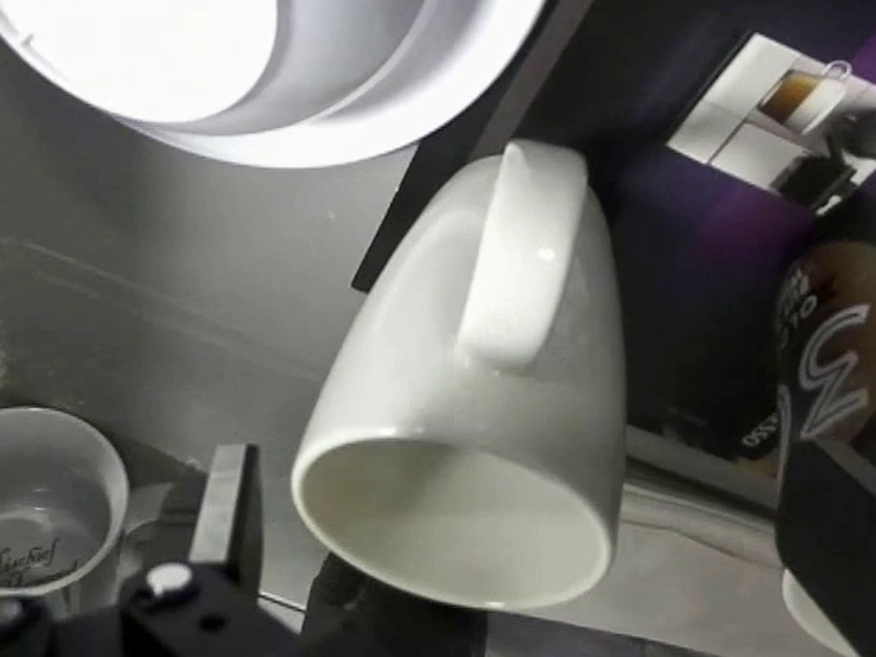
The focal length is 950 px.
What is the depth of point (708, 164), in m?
0.24
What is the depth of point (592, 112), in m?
0.23
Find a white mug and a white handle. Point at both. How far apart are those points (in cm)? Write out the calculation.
White mug: at (506, 244), depth ~ 19.0 cm
White handle: at (543, 181), depth ~ 20.7 cm
Difference across the image ~ 1.9 cm
Depth difference = 20.7 - 19.0 = 1.7 cm
Total distance = sqrt(difference across the image**2 + depth difference**2) = sqrt(1.9**2 + 1.7**2) = 2.5 cm
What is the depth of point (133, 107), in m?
0.21
